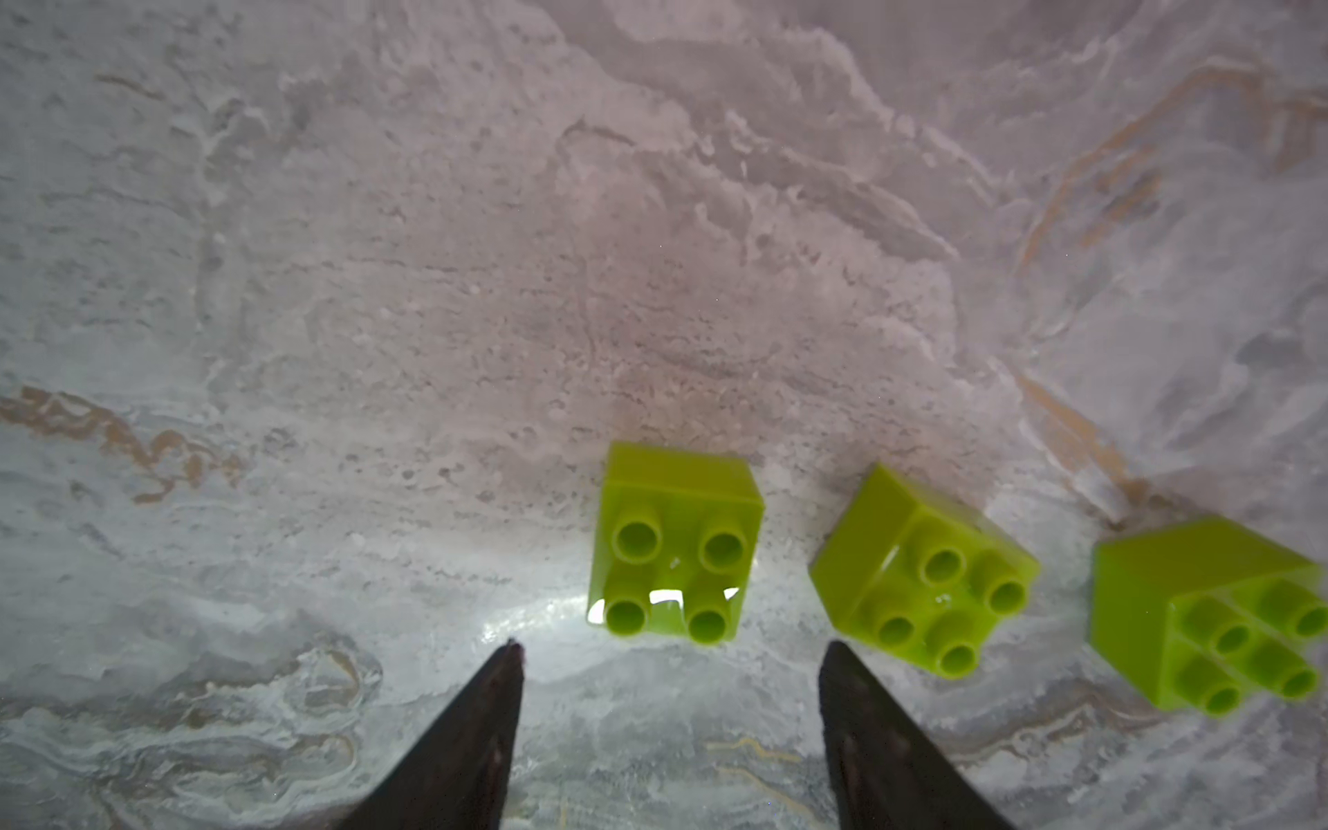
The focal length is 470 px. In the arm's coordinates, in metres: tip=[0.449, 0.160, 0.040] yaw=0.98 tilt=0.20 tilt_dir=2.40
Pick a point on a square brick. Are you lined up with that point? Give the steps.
Square brick: at (675, 541)
Going straight down, the gripper lands at: (664, 592)
Gap right in the picture ≈ 0.002 m
Gap up in the picture ≈ 0.026 m
Picture right, in the arm's axes = (cos(yaw), sin(yaw)) = (cos(0.98), sin(0.98)) = (0.557, 0.830)
Picture up, in the arm's axes = (-sin(yaw), cos(yaw)) = (-0.830, 0.557)
Move = gap right · picture right + gap up · picture up = 0.002 · (0.557, 0.830) + 0.026 · (-0.830, 0.557) = (-0.020, 0.016) m
Target = tip + move = (0.449, 0.160) + (-0.020, 0.016) = (0.429, 0.176) m
Distance to move = √((-0.020)² + 0.016²) = 0.026 m
Lined up (within 0.02 m)? 0.026 ≥ 0.02, so no
